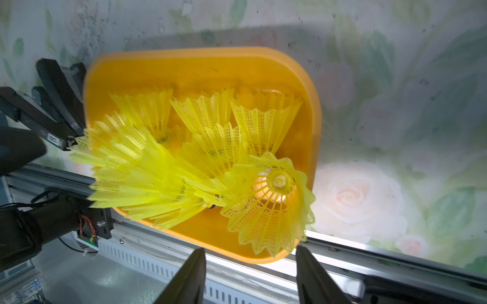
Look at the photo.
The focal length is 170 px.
the neon yellow-green plastic shuttlecock located at (x=267, y=198) horizontal side vs hand: right
forward distance from the fingertips along the approach axis to the neon yellow-green plastic shuttlecock located at (x=267, y=198) (inches): 2.5
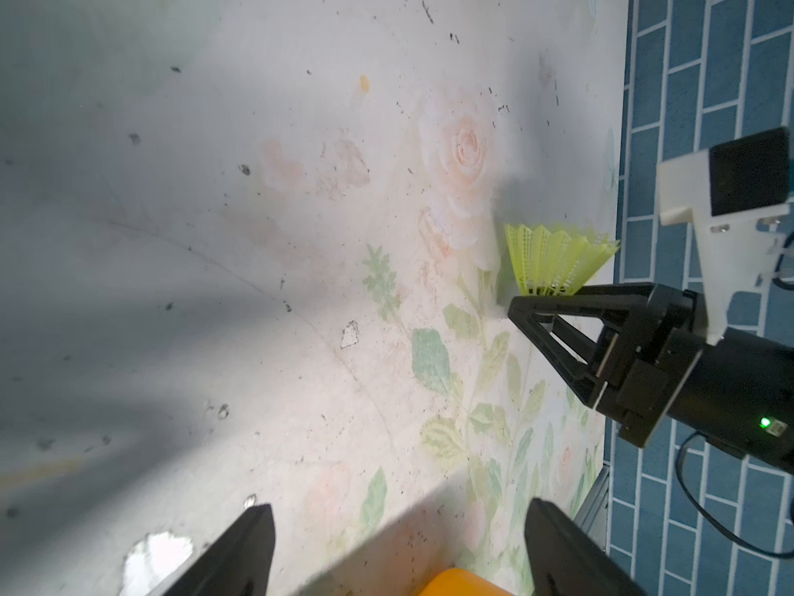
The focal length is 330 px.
the neon yellow-green plastic shuttlecock located at (x=557, y=259) horizontal side vs hand: right
forward distance from the fingertips along the approach axis to the neon yellow-green plastic shuttlecock located at (x=557, y=259) (inches): 5.6
